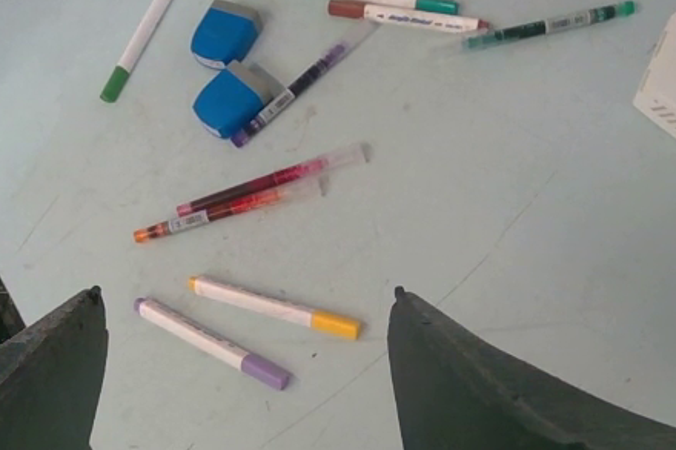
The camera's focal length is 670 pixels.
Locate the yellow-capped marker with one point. <271, 307>
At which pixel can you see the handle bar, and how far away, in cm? can't see any handle bar
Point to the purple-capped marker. <212, 343>
